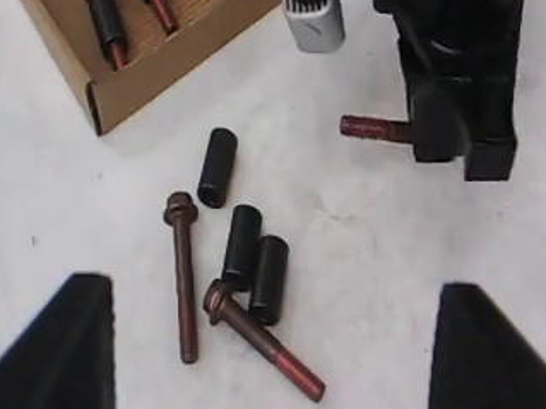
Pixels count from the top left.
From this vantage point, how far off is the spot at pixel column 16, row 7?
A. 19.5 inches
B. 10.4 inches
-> A
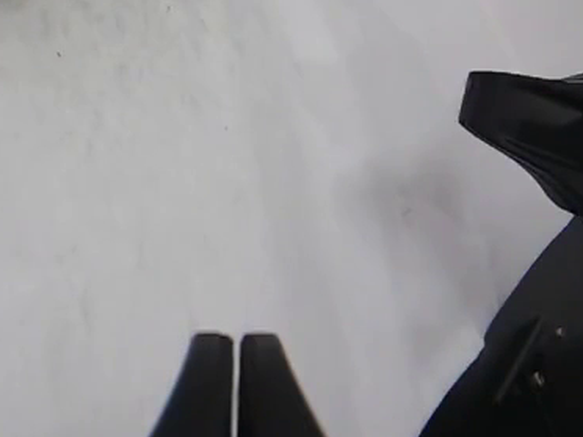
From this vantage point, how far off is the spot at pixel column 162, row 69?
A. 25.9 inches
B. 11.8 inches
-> B
